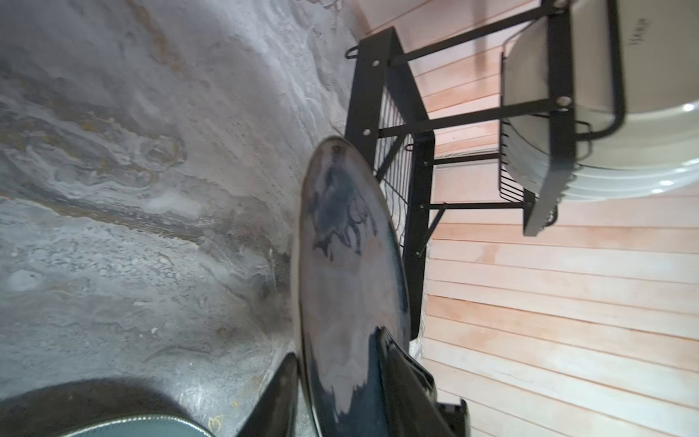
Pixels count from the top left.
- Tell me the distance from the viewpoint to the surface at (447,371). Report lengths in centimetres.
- About 81.4 centimetres.
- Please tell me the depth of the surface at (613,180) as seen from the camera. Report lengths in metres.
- About 0.215 metres.
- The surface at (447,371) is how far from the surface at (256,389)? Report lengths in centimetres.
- About 77.6 centimetres.
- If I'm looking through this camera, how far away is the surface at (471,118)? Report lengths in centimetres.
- About 24.4 centimetres.
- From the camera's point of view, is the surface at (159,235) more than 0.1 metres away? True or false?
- True.
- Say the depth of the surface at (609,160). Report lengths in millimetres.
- About 198 millimetres.
